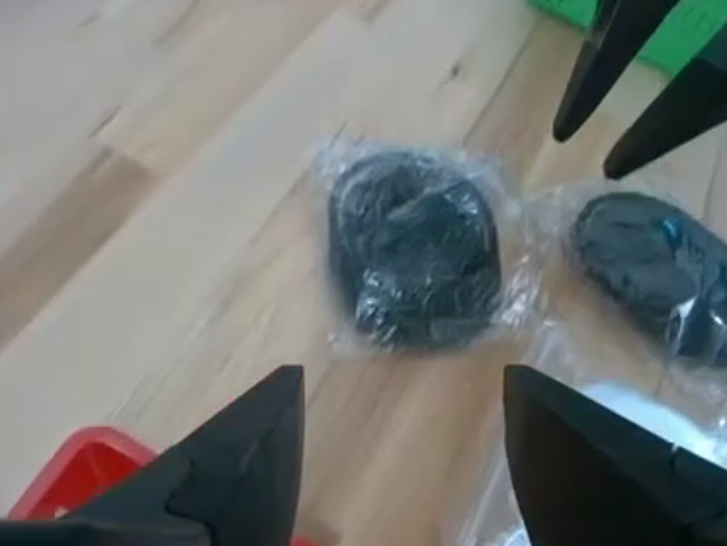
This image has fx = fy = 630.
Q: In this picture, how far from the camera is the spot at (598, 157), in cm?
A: 32.7 cm, roughly.
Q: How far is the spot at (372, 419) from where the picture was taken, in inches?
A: It's about 9.0 in away.
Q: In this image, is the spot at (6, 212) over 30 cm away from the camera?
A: No
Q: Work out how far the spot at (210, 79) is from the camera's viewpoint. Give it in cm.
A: Roughly 29.7 cm from the viewpoint.
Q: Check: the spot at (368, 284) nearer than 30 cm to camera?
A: Yes
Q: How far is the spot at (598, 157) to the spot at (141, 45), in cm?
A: Looks like 23.2 cm.
